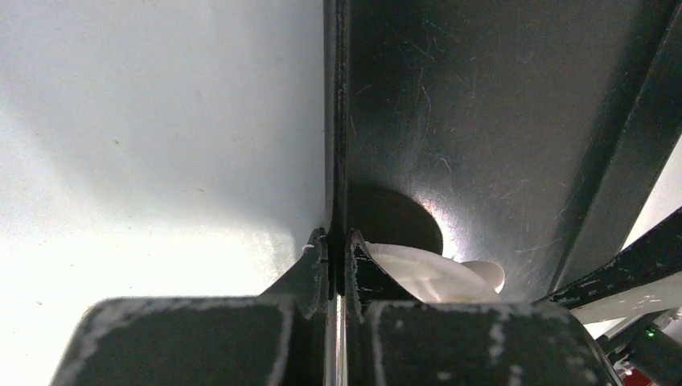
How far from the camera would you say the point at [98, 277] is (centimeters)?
It's about 11.8 centimetres away.
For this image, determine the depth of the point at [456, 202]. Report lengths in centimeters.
18.4 centimetres from the camera.
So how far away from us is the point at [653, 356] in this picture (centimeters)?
45.5 centimetres or so.
